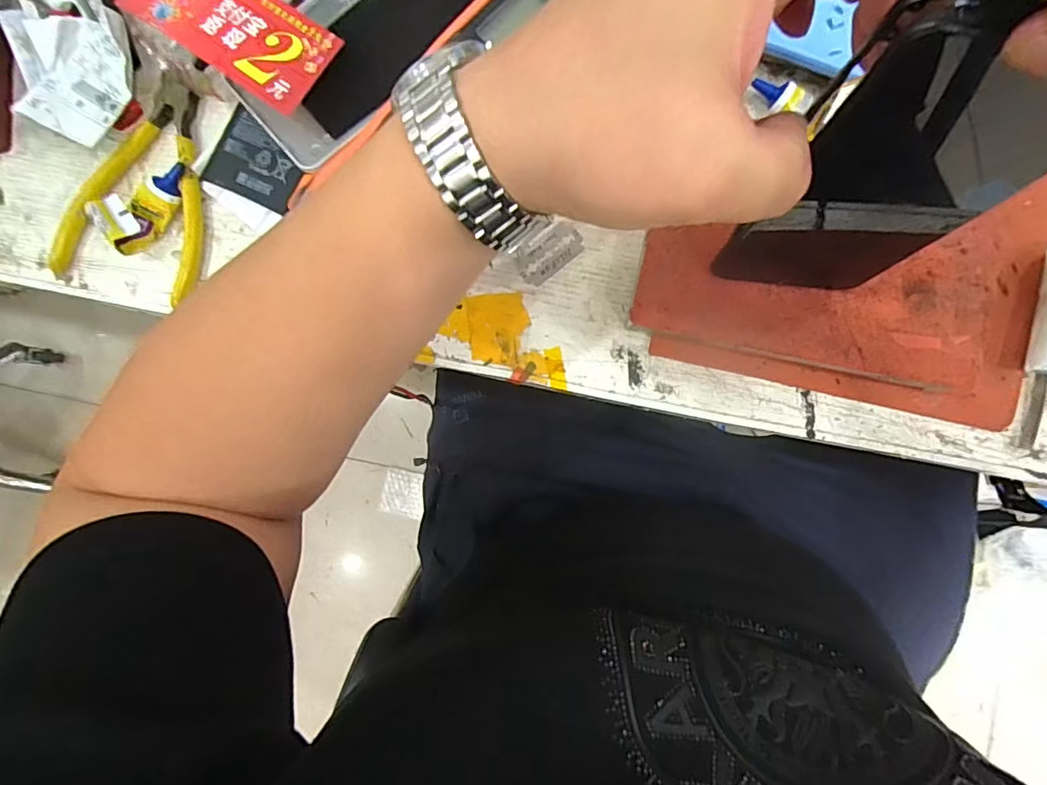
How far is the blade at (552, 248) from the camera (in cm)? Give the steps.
Opposite edges: (520, 276), (575, 226)
True size across the line of sight ≈ 4.4 cm
Size in the image = sqrt((575 - 520)^2 + (276 - 226)^2) = 74 px
Focal length ≈ 530 px
Depth = focal length * true size / size in the image = 530 * 4.4 / 74 = 31.5 cm
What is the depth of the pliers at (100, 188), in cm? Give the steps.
Opposite edges: (171, 77), (171, 305)
True size across the line of sight ≈ 13.3 cm
Size in the image = 305 - 77 = 228 px
Depth = focal length * true size / size in the image = 530 * 13.3 / 228 = 30.9 cm
